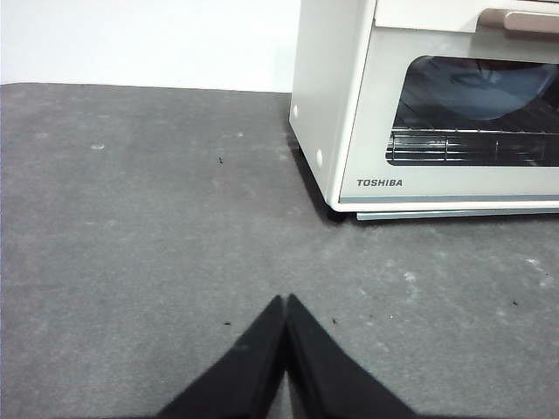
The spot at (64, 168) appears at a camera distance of 42.6 centimetres.
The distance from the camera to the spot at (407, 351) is 26.3 centimetres.
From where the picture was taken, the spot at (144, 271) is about 30.4 centimetres away.
